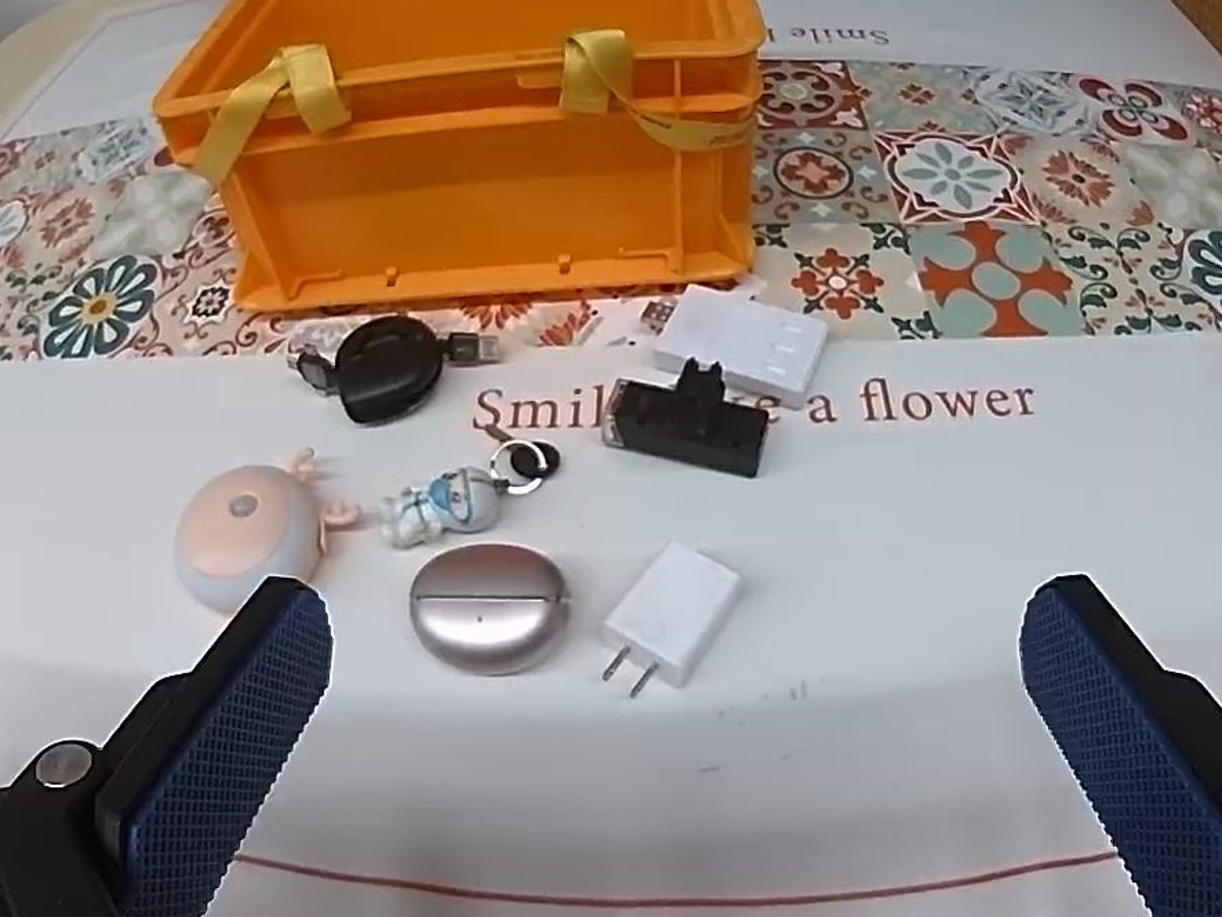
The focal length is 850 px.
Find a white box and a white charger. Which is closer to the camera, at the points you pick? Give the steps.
White box: pixel (745, 338), depth ≈ 40.8 cm
White charger: pixel (672, 615), depth ≈ 30.6 cm
Depths: 30.6 < 40.8
Closer: white charger
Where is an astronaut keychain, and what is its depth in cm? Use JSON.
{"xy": [457, 497], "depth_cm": 34.0}
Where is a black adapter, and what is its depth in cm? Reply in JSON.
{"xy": [688, 429], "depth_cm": 36.3}
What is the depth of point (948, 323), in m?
0.433
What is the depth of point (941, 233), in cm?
48.2
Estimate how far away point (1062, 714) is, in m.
0.099
